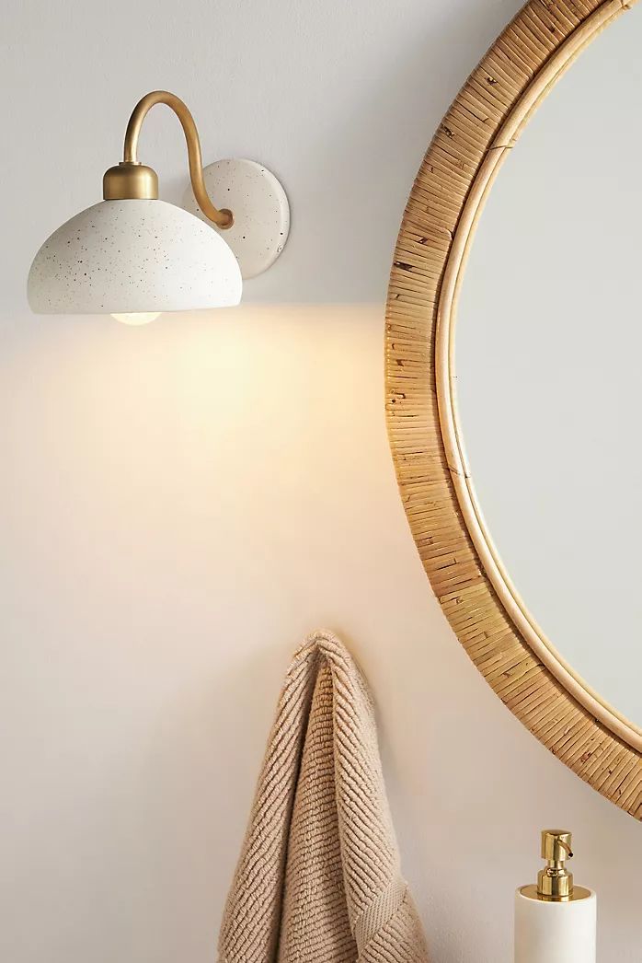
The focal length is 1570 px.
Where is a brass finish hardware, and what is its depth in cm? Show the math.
Location: (147, 177)
Endpoints: (129, 119), (223, 229)
Size in the image = sqrt((223 - 129)^2 + (229 - 119)^2) = 145 px
Actual size: about 13.1 cm
Distance from the camera = focal length * actual size / size in the image = 1570 * 13.1 / 145 = 141.8 cm
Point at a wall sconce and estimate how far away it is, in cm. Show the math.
Location: (162, 237)
Endpoints: (27, 291), (281, 187)
Size in the image = sqrt((281 - 27)^2 + (291 - 187)^2) = 274 px
Actual size: about 24.1 cm
Distance from the camera = focal length * actual size / size in the image = 1570 * 24.1 / 274 = 138.1 cm
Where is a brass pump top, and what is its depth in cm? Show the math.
Location: (556, 864)
Endpoints: (555, 899), (556, 829)
Size in the image = sqrt((556 - 555)^2 + (899 - 829)^2) = 70 px
Actual size: about 6.2 cm
Distance from the camera = focal length * actual size / size in the image = 1570 * 6.2 / 70 = 139.1 cm
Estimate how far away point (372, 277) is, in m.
1.60
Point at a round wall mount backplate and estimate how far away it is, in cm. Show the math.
Location: (247, 211)
Endpoints: (223, 161), (271, 264)
Size in the image = sqrt((271 - 223)^2 + (264 - 161)^2) = 114 px
Actual size: about 11.7 cm
Distance from the camera = focal length * actual size / size in the image = 1570 * 11.7 / 114 = 161.1 cm
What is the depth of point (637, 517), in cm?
148.4
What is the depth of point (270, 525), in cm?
166.3
